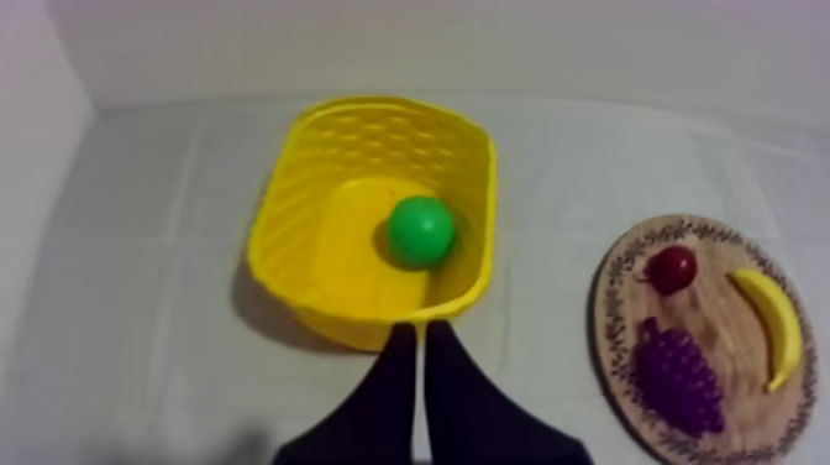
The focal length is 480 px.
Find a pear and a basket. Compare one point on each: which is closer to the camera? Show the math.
Pear: pixel (420, 230), depth ~ 45.1 cm
Basket: pixel (278, 236), depth ~ 40.6 cm
Comparison: 40.6 < 45.1
Answer: basket
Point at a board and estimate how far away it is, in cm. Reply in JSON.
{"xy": [623, 309], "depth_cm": 46.6}
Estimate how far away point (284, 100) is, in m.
0.630
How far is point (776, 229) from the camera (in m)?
0.555
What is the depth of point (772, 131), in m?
0.683
